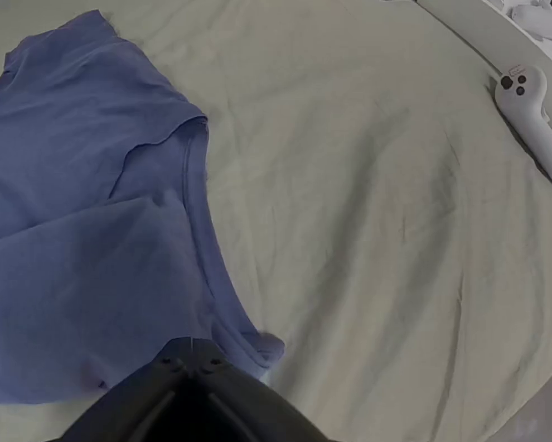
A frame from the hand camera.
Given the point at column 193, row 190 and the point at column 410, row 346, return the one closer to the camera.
point at column 410, row 346

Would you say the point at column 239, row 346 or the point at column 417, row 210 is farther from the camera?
point at column 417, row 210

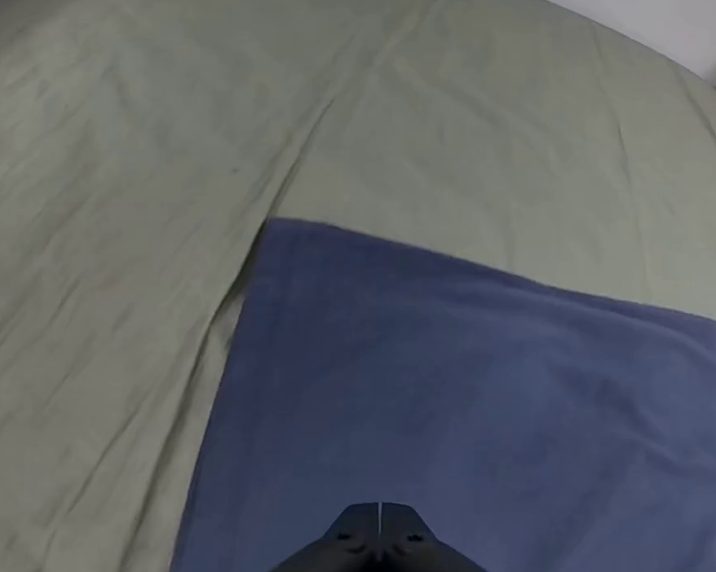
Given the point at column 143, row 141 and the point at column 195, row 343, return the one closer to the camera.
point at column 195, row 343

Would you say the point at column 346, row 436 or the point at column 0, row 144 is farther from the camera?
point at column 0, row 144

